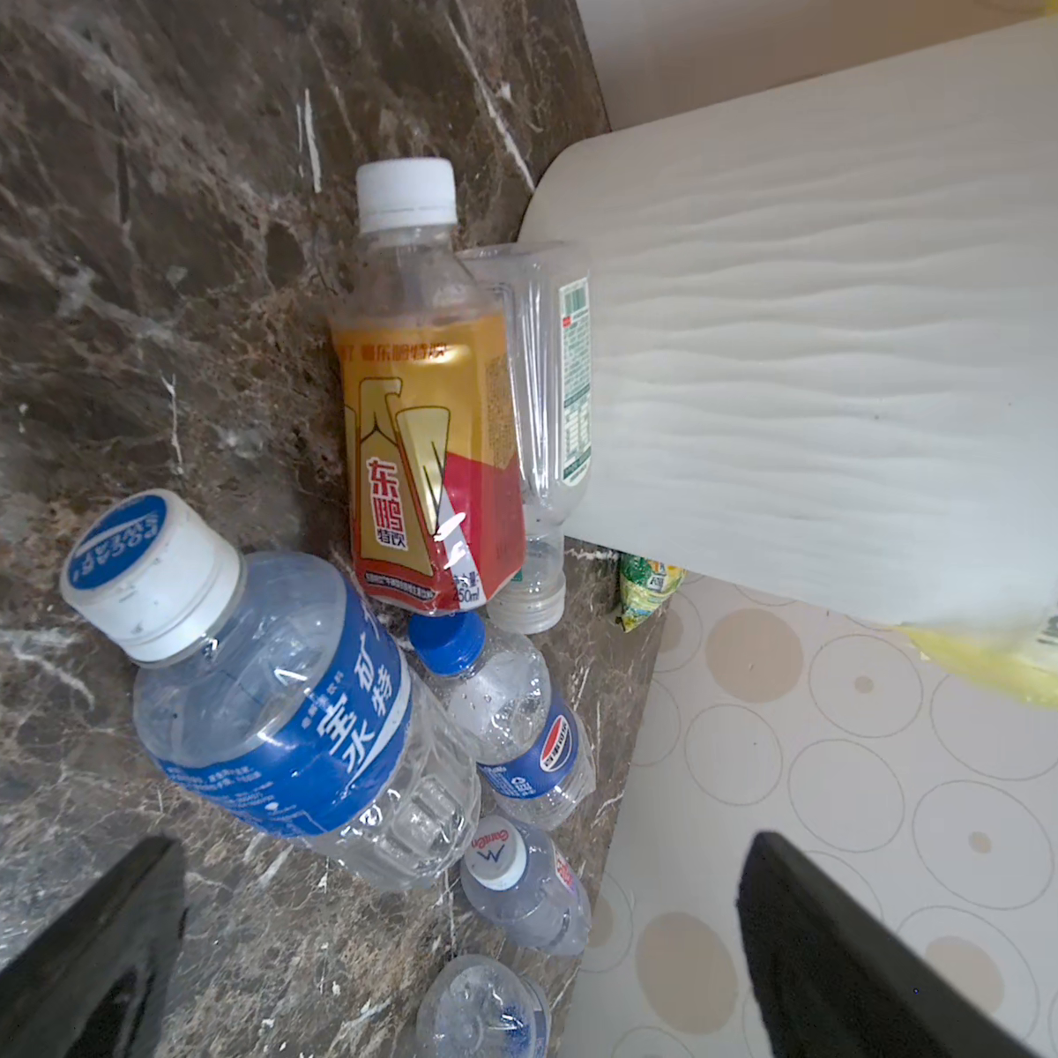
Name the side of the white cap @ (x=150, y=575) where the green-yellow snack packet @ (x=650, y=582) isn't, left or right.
left

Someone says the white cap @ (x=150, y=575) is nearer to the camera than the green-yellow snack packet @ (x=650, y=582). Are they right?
yes

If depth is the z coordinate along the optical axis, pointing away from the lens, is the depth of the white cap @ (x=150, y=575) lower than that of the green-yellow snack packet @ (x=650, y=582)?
yes

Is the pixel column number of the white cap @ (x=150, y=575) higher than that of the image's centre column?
no

